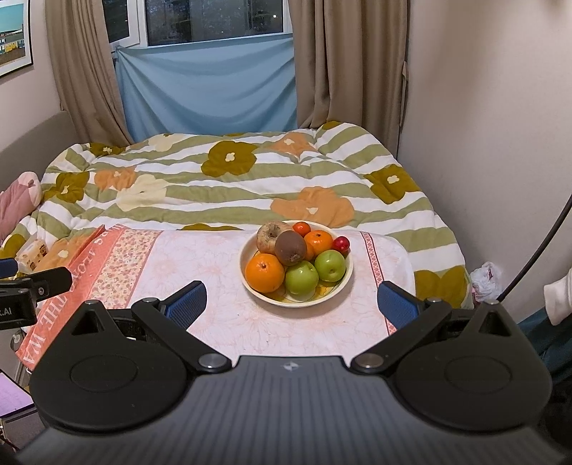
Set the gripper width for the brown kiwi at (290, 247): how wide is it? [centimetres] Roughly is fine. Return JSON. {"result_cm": 5}
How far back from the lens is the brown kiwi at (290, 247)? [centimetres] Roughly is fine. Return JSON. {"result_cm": 40}
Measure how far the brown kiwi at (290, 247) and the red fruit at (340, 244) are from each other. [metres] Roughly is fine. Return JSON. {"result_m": 0.10}
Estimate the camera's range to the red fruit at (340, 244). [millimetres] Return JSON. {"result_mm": 453}
